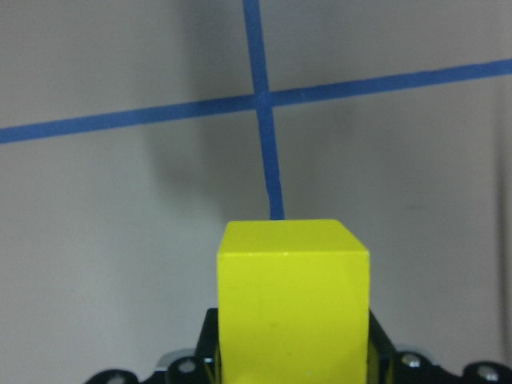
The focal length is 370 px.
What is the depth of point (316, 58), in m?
0.24
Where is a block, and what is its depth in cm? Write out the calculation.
Location: (294, 276)
Edge pixels: (218, 302), (368, 302)
Apparent span = 368 - 218 = 150 px
True span ≈ 5.1 cm
Distance from the camera = focal length × true span / apparent span = 370 × 5.1 / 150 = 12.6 cm
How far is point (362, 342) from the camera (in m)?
0.13
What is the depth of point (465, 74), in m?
0.24
